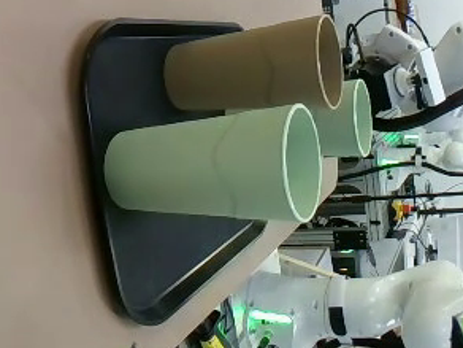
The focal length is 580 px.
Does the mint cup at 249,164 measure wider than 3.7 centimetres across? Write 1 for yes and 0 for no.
1

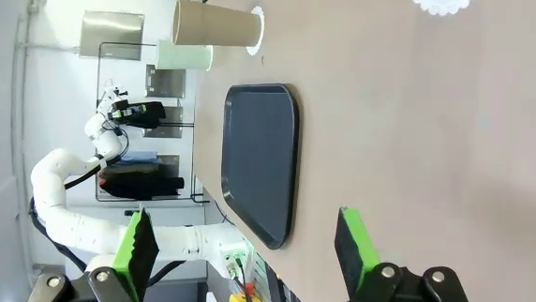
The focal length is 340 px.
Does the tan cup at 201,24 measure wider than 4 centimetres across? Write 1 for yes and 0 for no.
1

